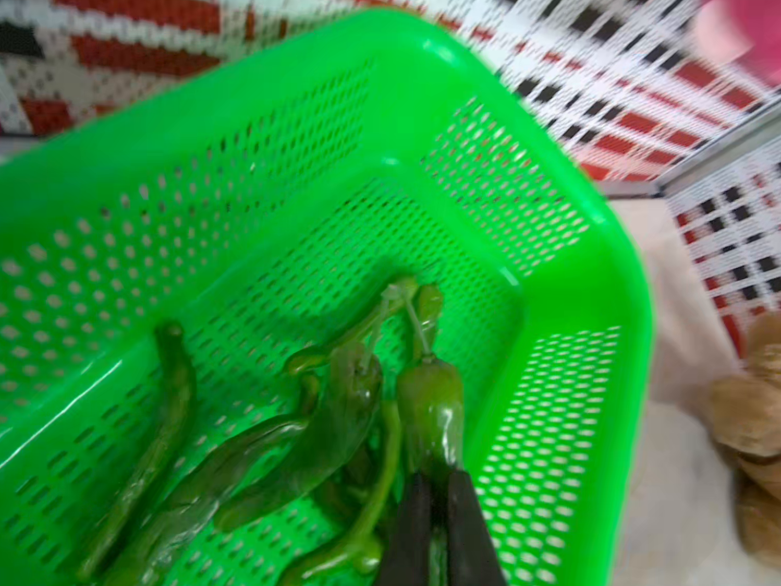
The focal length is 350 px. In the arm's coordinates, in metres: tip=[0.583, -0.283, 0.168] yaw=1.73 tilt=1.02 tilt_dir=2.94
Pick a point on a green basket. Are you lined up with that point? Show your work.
Green basket: pixel (349, 162)
Where the gripper would land if it went straight down: (326, 483)
Error right in the image ≈ -0.010 m, after correcting for the viewing angle (in raw pixels, the point is right of the landing spot)
Error up in the image ≈ 0.201 m
Image right, in the arm's axes = (cos(yaw), sin(yaw)) = (cos(1.73), sin(1.73)) = (-0.159, 0.987)
Image up, in the arm's axes = (-sin(yaw), cos(yaw)) = (-0.987, -0.159)
Move = error right * image right + error up * image up = -0.010 * (-0.159, 0.987) + 0.201 * (-0.987, -0.159) = (-0.197, -0.042) m
Goal = tip + move = (0.583, -0.283) + (-0.197, -0.042) = (0.386, -0.325) m
Length of the move = sqrt((-0.197)^2 + (-0.042)^2) = 0.201 m
Lined up (within 0.02 m)? 0.201 >= 0.02, so no
